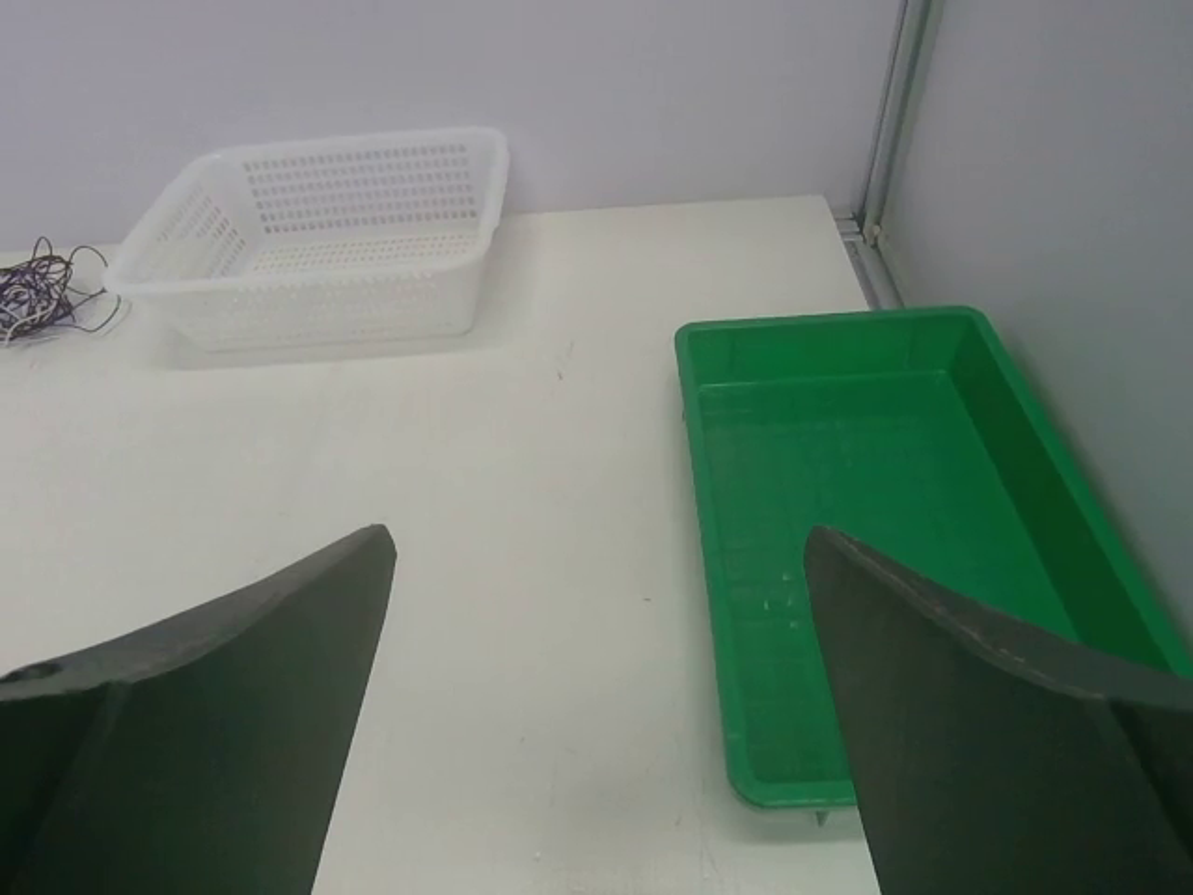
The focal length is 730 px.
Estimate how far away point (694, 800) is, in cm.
41.3
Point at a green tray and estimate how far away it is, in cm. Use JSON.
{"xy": [891, 427], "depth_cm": 61.1}
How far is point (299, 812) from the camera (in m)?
0.10
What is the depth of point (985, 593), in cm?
49.7
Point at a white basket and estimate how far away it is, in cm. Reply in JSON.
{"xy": [345, 237], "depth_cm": 85.4}
